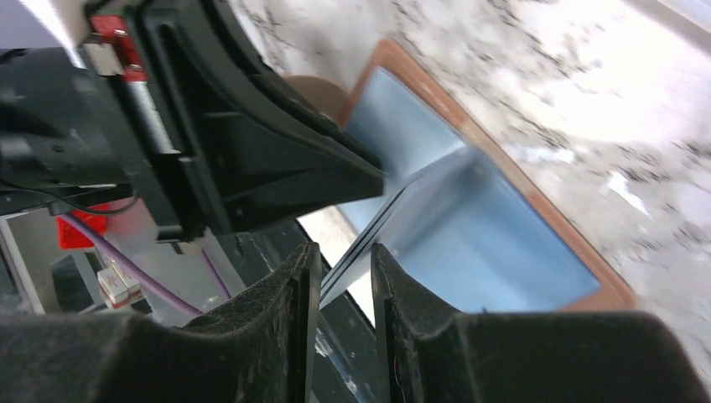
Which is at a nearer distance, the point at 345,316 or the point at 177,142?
the point at 177,142

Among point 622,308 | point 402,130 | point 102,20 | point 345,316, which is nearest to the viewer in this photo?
point 102,20

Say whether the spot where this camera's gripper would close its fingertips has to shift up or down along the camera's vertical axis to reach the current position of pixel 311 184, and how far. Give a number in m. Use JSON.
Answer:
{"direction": "up", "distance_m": 0.028}

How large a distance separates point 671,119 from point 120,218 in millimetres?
731

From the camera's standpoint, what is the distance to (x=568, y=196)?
14.9 cm

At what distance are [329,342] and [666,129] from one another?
26.0 centimetres

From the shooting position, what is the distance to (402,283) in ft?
0.321

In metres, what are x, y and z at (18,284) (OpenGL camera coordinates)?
(-1.533, -0.365, -1.627)

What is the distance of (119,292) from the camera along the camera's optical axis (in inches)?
25.47

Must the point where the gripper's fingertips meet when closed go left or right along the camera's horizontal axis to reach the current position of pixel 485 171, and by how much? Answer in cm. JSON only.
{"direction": "right", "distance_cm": 6.5}

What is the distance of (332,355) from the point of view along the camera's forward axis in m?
0.302

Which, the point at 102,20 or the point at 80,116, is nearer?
the point at 102,20

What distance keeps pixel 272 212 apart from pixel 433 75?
0.101 metres

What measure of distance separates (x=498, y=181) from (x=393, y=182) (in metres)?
0.060

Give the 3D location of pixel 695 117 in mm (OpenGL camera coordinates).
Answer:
(109, 28, -117)

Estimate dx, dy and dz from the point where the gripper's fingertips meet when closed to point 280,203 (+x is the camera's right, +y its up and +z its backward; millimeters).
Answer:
(-32, 19, -25)

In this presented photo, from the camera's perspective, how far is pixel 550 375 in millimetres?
30

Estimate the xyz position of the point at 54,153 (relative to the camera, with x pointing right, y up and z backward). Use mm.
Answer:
(-113, 19, -134)

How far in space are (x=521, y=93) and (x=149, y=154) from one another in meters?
0.146

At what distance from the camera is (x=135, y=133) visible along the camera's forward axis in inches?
4.82

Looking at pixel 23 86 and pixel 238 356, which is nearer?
pixel 238 356

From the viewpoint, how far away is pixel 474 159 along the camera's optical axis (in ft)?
0.561

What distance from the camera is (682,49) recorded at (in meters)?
0.114

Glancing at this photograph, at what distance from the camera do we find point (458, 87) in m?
0.166

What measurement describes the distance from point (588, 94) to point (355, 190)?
0.344 ft

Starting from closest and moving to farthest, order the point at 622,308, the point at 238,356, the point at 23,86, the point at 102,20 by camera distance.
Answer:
the point at 238,356 < the point at 102,20 < the point at 23,86 < the point at 622,308

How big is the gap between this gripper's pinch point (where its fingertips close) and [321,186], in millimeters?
39
